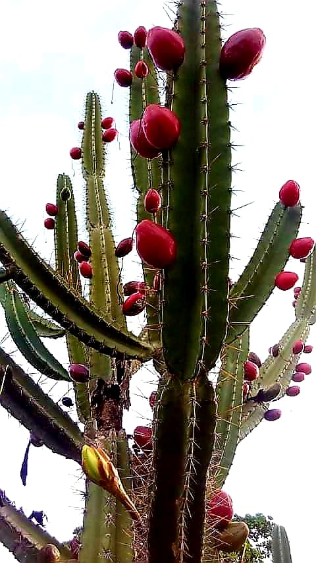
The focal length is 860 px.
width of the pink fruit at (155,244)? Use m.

0.07 m

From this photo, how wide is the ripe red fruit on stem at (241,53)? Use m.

0.05 m

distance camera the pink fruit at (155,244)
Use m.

1.10 m

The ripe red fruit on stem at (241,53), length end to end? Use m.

0.08 m

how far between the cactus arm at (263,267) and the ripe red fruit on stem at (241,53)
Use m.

0.45 m

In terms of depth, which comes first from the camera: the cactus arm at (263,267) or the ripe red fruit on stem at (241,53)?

The ripe red fruit on stem

